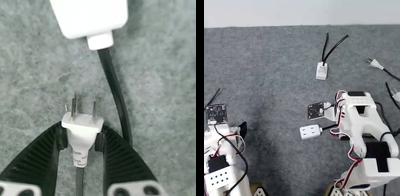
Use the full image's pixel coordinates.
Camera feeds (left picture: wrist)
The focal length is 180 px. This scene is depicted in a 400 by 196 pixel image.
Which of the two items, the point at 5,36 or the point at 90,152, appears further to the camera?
the point at 90,152

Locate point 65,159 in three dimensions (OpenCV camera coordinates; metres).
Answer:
(-0.024, 0.046, 0.136)

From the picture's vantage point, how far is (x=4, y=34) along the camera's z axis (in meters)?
0.100

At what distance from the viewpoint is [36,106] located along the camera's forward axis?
11.8 centimetres

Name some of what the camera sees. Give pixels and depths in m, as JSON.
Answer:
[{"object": "white outlet socket", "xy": [88, 16], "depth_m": 0.077}, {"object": "white two-prong plug", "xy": [81, 125], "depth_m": 0.107}]

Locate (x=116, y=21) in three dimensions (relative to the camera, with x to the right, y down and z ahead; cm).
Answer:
(0.8, -3.2, 7.9)

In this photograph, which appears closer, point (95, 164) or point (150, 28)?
point (150, 28)

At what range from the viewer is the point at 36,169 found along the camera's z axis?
8.6 cm

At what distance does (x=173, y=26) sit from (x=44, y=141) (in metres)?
0.089

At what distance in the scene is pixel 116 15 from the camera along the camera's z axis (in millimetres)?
77

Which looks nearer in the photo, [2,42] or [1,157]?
[2,42]

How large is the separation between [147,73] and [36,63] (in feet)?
0.206

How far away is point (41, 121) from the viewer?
0.123m

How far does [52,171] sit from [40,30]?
0.073 meters

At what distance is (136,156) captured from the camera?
3.76 inches

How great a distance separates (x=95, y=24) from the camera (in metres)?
0.079

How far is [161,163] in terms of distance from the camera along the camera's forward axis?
12.4 centimetres
